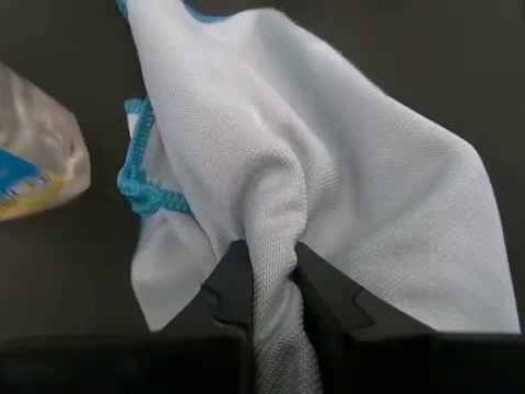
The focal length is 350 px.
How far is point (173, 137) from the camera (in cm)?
11.1
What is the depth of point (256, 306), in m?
0.079
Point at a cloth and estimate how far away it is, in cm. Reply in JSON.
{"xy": [282, 158], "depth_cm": 10.0}
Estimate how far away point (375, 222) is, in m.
0.106
